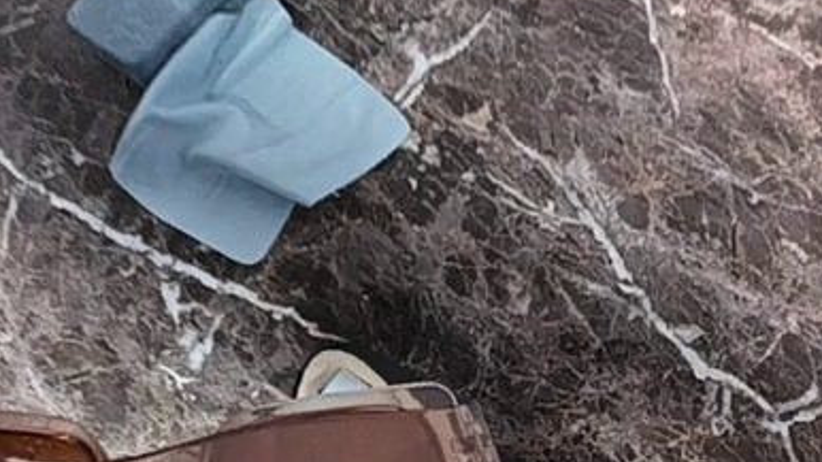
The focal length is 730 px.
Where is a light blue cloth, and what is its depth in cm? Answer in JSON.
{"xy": [256, 122], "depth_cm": 34.4}
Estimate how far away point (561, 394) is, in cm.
28.6
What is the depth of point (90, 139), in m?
0.366
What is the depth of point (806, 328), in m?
0.279
